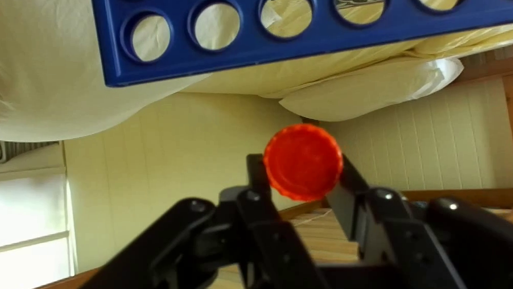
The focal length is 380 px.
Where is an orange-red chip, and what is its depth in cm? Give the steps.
Pixel: (303, 157)
Endpoints: (264, 162), (342, 162)
Apparent span = 342 − 264 = 78 px
Real span ≈ 3.1 cm
Distance = focal length × real span / apparent span = 380 × 3.1 / 78 = 15.1 cm
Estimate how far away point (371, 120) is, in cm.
192.8
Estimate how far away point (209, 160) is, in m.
1.720
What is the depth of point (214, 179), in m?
1.726
